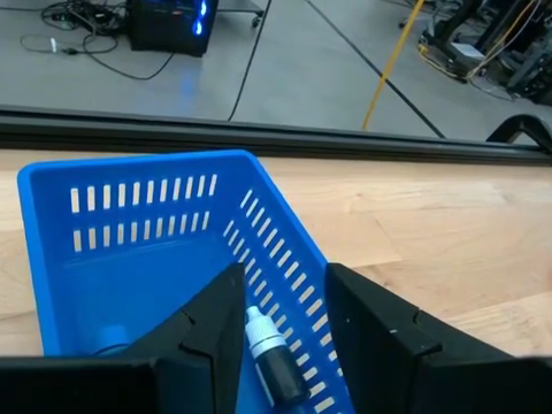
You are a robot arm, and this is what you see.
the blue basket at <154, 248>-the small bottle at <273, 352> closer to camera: small bottle
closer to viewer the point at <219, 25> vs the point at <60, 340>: point at <60, 340>
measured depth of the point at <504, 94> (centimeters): 380
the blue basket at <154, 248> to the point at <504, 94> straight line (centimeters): 441
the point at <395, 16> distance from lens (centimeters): 462
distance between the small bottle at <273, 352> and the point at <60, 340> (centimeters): 9
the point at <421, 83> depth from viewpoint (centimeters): 324
